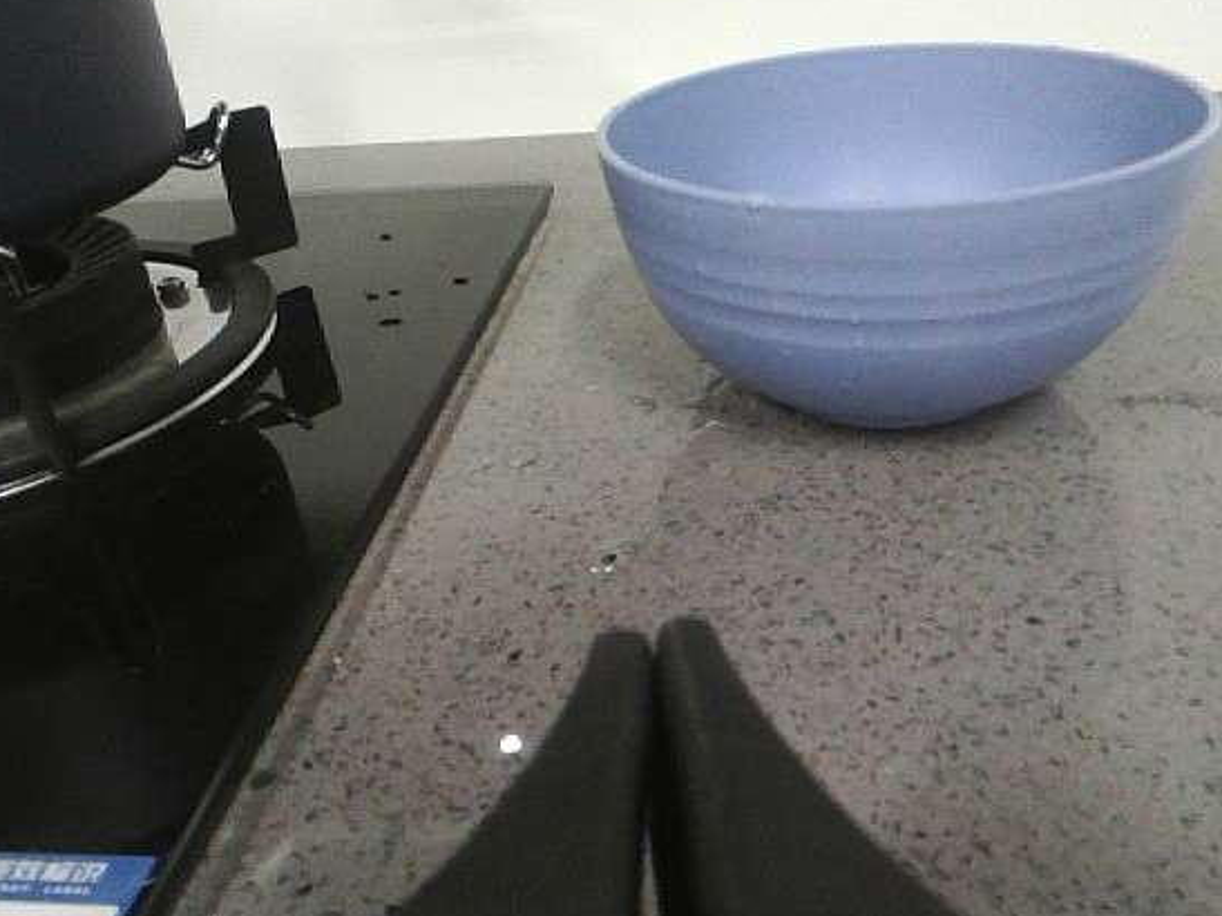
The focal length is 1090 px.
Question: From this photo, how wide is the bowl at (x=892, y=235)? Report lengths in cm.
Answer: about 12.1 cm

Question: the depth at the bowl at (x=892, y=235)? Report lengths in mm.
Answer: about 214 mm

